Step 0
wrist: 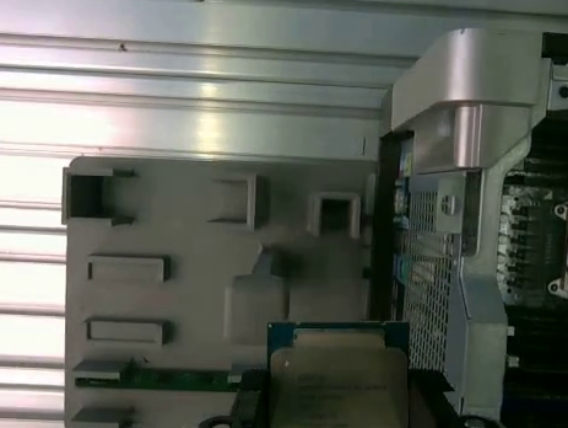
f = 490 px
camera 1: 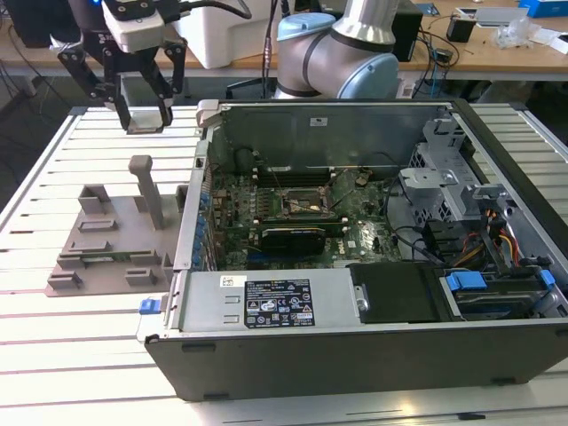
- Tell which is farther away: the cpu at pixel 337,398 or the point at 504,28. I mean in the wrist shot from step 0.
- The point at 504,28
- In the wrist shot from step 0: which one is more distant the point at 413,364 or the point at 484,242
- The point at 413,364
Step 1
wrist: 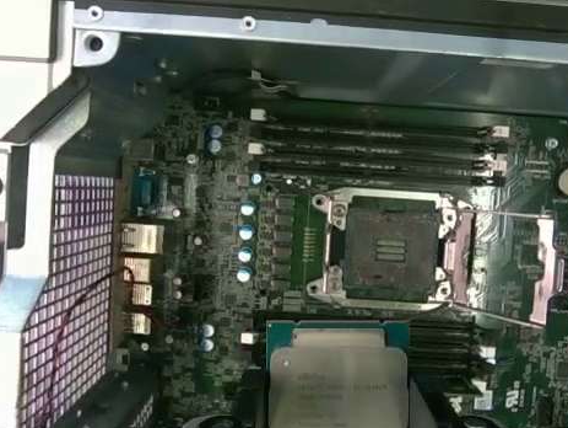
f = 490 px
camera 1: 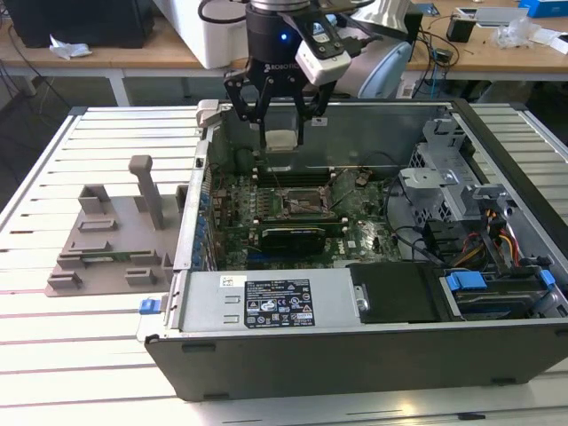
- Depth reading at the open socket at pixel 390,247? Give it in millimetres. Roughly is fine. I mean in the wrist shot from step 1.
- 308 mm
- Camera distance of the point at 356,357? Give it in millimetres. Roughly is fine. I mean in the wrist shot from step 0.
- 151 mm
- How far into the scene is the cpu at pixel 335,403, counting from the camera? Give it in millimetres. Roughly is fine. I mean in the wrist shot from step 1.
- 151 mm
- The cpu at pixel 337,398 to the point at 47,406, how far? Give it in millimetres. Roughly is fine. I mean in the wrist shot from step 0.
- 312 mm
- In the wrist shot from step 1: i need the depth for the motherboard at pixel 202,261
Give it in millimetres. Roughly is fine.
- 316 mm
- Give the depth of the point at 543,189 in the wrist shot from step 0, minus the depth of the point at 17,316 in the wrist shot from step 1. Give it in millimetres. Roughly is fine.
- 172 mm
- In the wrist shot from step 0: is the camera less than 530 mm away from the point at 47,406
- Yes
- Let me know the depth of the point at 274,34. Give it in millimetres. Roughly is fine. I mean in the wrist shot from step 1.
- 158 mm
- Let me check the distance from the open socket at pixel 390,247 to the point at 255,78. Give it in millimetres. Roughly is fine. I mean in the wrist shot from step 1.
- 134 mm
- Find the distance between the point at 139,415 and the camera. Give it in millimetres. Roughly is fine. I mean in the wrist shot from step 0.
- 369 mm
